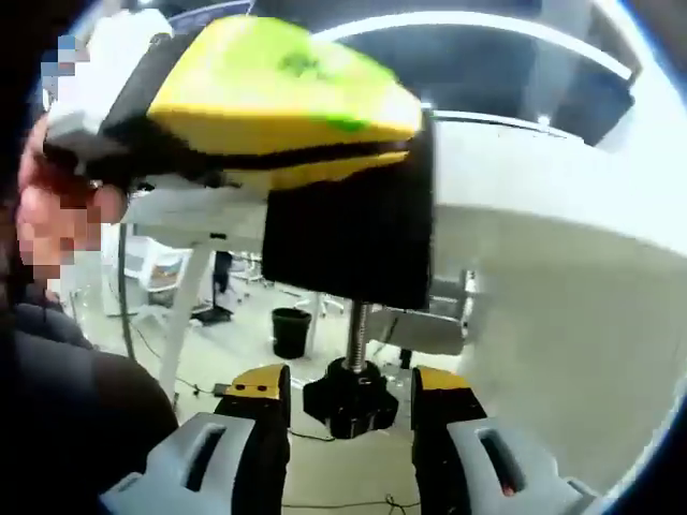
Give me the depth of the point at (266, 340). (in centimetres) Answer: 142.7 cm from the camera.
Are the camera and the point at (164, 268) separated by more than 46 cm? Return a boolean. Answer: True
Depth to the point at (193, 338), please. (in centimetres) Answer: 115.1 cm or so.
I'd like the distance from the camera to the point at (200, 347). (in centimetres) Answer: It's 107.9 cm away.
Checking: how far is the point at (266, 340) from the point at (193, 338), in centimetres? Answer: Close to 52.6 cm.
How far from the camera would you say the point at (208, 350) is, in centimetres? Answer: 107.9 cm from the camera.
